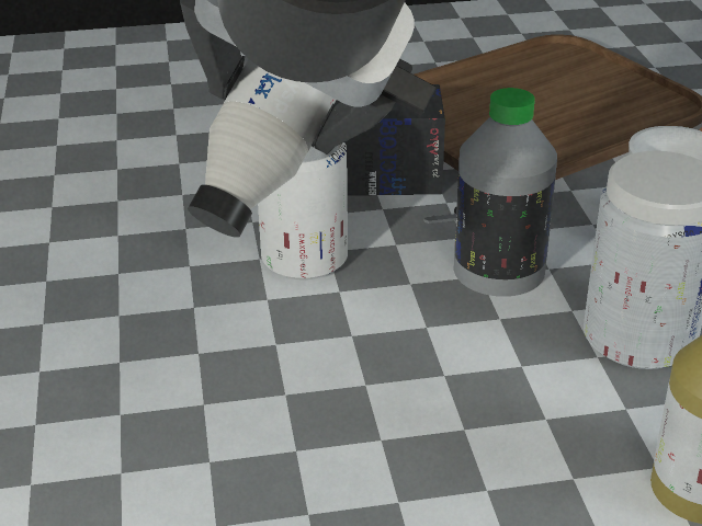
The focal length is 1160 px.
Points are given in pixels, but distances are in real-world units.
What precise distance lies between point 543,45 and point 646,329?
1.713 feet

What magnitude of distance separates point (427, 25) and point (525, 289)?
492 millimetres

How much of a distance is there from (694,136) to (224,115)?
1.397 feet

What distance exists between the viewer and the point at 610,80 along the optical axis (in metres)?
1.125

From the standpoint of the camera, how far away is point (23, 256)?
2.912 ft

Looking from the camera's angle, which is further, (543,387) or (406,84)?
(543,387)

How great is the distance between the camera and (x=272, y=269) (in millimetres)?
858

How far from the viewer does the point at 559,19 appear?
1258mm

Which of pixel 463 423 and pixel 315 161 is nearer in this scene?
pixel 463 423

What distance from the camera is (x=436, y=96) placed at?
949mm

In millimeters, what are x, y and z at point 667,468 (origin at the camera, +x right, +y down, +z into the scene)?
(179, 117, 656)

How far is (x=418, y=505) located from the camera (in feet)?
2.204

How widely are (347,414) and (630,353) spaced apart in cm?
19.1

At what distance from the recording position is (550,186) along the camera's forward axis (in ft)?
2.638

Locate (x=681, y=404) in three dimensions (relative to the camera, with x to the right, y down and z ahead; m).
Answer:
(0.179, 0.077, 0.628)

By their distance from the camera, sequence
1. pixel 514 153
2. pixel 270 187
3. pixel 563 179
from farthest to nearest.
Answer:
pixel 563 179
pixel 514 153
pixel 270 187

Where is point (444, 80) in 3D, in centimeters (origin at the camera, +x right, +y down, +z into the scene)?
(9.1, -17.8, 112.8)

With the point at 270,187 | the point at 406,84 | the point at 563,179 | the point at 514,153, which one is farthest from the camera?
the point at 563,179

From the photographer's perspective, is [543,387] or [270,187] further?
[543,387]

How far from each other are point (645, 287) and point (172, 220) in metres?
0.388

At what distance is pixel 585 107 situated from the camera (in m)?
1.077

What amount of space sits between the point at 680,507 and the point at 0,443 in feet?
1.346

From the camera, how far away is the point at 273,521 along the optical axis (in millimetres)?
663
